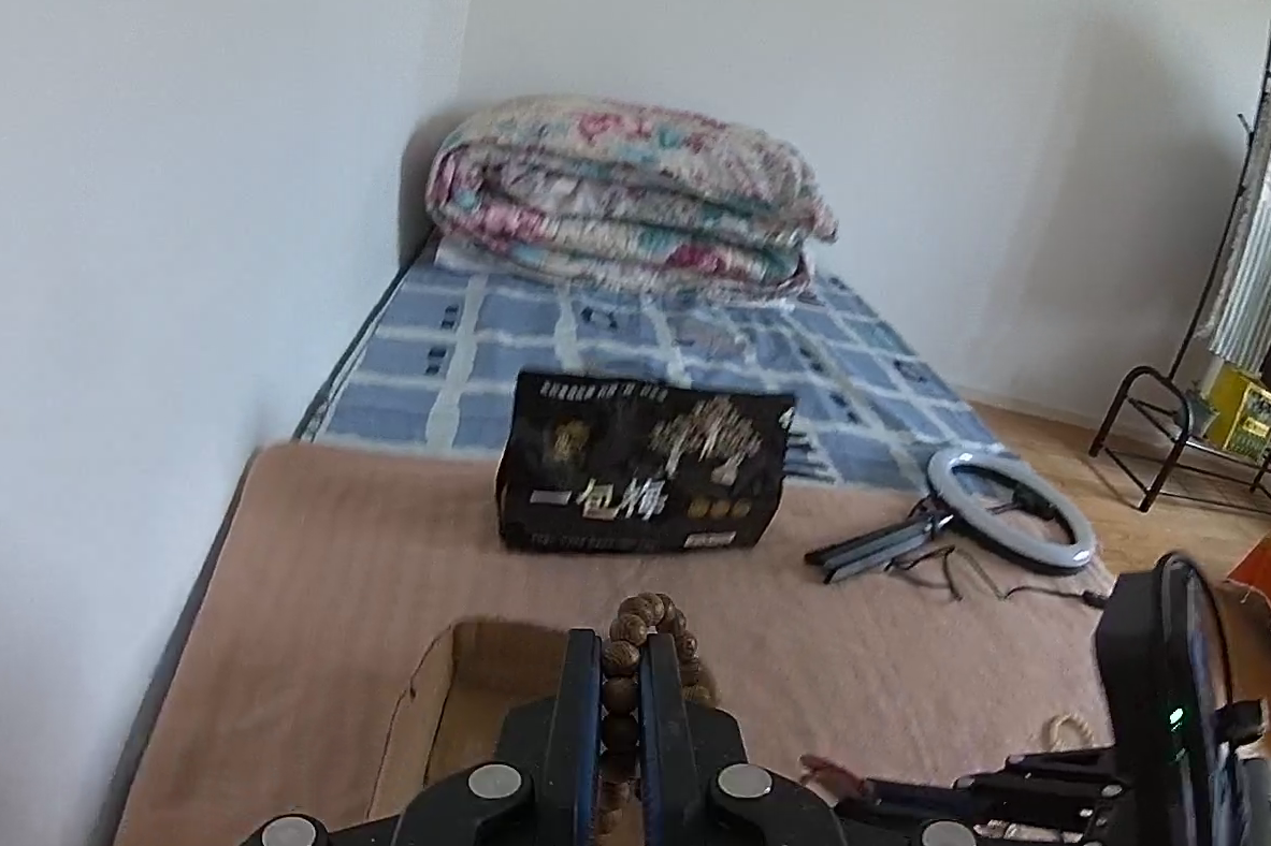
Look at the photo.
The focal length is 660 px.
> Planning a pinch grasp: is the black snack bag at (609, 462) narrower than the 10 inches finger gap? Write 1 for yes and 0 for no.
1
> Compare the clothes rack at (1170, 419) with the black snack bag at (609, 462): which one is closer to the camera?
the black snack bag
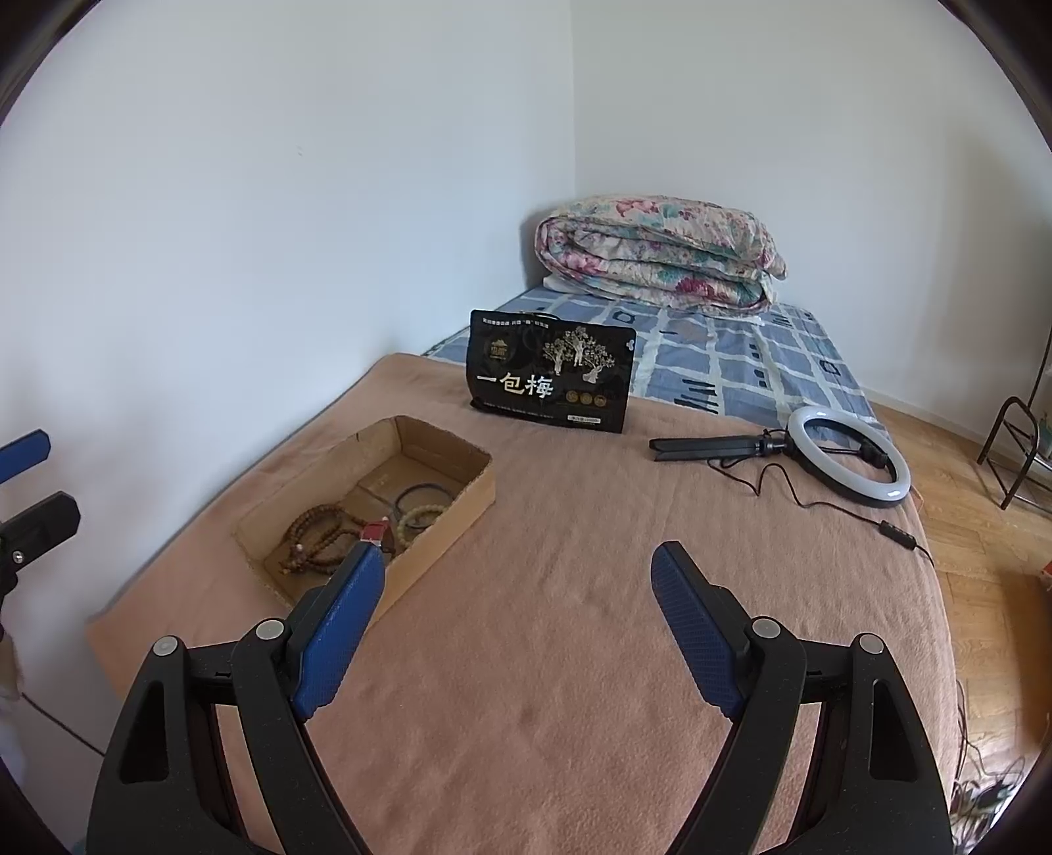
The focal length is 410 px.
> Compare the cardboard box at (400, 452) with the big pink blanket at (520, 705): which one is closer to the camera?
the big pink blanket
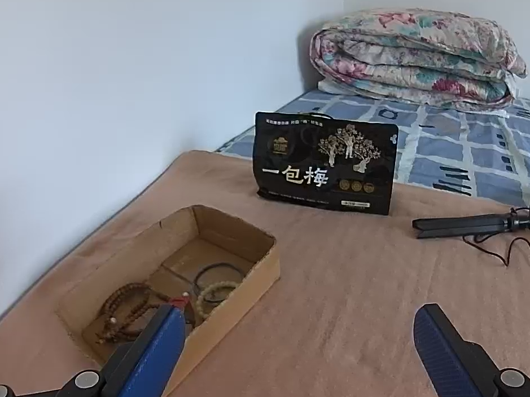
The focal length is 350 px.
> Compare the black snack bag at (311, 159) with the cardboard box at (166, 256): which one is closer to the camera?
the cardboard box
